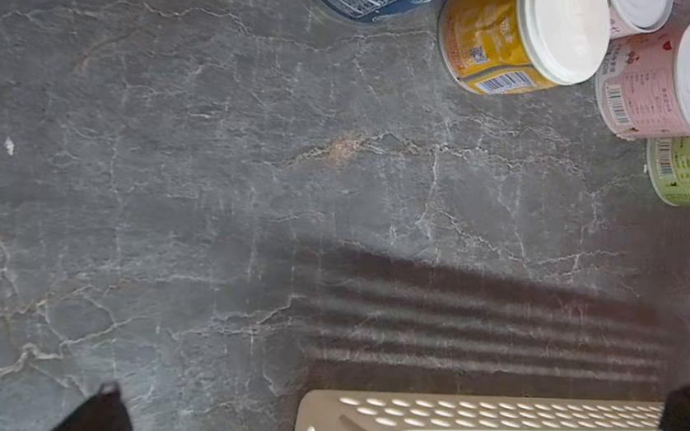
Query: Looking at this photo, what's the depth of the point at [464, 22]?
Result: The camera is 29 cm from the point at [464, 22].
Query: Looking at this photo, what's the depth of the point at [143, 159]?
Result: The camera is 25 cm from the point at [143, 159].
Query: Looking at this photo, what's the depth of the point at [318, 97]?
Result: The camera is 28 cm from the point at [318, 97].
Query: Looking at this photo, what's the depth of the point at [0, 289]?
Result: The camera is 23 cm from the point at [0, 289].
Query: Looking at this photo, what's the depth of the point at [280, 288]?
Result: The camera is 28 cm from the point at [280, 288].
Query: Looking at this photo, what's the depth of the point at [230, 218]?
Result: The camera is 27 cm from the point at [230, 218].
